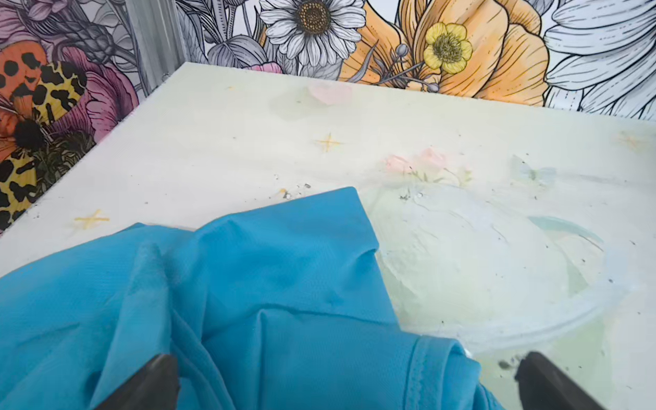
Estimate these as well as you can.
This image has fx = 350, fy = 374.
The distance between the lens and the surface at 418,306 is 22.4 cm.
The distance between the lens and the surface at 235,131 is 34.6 cm.
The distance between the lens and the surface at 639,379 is 19.6 cm.
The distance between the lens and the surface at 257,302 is 18.3 cm.
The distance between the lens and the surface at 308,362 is 15.9 cm.
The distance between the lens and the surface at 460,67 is 42.1 cm.
